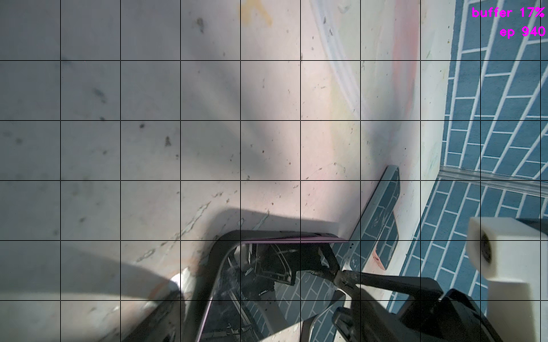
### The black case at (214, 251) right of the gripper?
no

